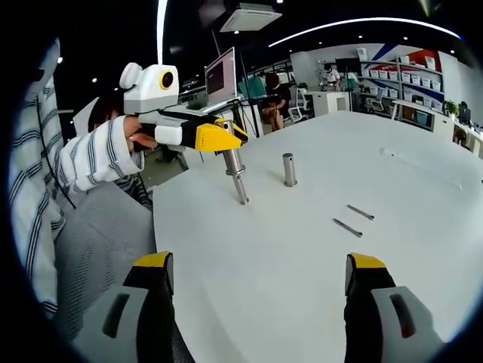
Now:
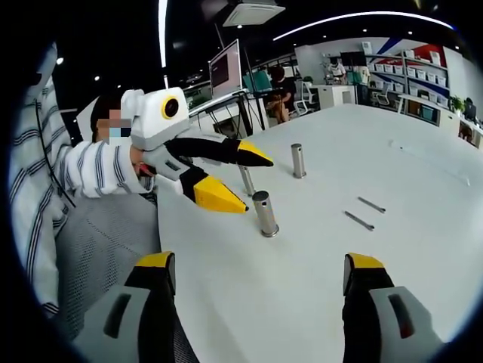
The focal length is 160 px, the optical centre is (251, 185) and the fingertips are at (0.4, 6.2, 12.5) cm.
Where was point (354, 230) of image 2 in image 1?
[343, 237]
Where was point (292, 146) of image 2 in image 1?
[284, 155]
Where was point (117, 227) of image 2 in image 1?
[114, 228]
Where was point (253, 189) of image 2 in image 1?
[246, 197]
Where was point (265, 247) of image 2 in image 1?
[259, 252]
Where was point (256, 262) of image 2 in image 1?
[251, 265]
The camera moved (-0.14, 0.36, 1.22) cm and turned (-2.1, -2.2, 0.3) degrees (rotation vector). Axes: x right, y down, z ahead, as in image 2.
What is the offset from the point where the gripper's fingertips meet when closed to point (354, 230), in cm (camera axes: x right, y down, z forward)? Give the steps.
Same point in image 1: (343, 237)
Lens distortion: too large to triangulate
Depth: about 17.3 cm
Right of the camera: about 13.5 cm
Down from the camera: about 6.0 cm
Offset = (right, down, depth) - fingertips = (13.5, 6.0, 17.3) - (0.4, 6.2, 12.5) = (13.1, -0.2, 4.8) cm
Between the fingers? no
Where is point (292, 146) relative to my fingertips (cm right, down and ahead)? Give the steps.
Same point in image 1: (284, 155)
Lens distortion: small
With the camera's turn undone = (284, 155) rotated by (2.1, 2.2, -0.3) degrees = (291, 148)
Disparity in y = 148 - 146 = 2 px, too small to triangulate
Depth: about 27.2 cm
Right of the camera: about 7.2 cm
Down from the camera: about -6.9 cm
Offset = (right, down, depth) - fingertips = (7.2, -6.9, 27.2) - (0.4, 6.2, 12.5) = (6.8, -13.1, 14.7) cm
Between the fingers? no
